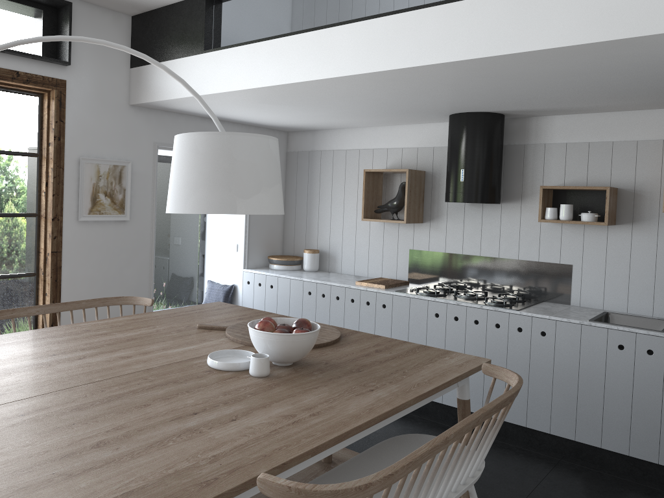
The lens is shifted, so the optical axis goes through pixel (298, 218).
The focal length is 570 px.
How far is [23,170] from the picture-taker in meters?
4.08

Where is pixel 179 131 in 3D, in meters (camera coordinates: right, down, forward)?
(-1.03, -0.75, 4.93)

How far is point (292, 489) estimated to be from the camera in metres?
1.31

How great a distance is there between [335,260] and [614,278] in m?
2.43

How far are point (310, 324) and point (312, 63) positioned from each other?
62.8 inches

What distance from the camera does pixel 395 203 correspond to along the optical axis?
4917 millimetres

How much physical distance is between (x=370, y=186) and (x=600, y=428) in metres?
2.53

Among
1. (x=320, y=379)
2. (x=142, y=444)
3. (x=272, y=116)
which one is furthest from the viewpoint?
(x=272, y=116)

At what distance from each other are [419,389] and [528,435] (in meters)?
2.15

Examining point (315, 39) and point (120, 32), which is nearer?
point (315, 39)

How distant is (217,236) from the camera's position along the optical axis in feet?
19.2

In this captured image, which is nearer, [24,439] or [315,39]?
[24,439]

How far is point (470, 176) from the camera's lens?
4275mm

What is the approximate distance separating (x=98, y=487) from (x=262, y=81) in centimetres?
269

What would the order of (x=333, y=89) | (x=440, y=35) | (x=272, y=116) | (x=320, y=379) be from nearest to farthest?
(x=320, y=379)
(x=440, y=35)
(x=333, y=89)
(x=272, y=116)

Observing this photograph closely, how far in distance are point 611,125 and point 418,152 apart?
151 centimetres

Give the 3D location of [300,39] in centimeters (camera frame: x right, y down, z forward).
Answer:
(1, -106, 339)

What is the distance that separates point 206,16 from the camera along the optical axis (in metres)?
3.96

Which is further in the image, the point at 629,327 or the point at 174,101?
the point at 174,101

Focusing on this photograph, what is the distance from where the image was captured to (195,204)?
1994mm

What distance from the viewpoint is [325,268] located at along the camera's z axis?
567 cm

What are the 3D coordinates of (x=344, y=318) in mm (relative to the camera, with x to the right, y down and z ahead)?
(387, 845, 4821)

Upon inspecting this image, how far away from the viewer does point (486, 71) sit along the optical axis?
2.95m
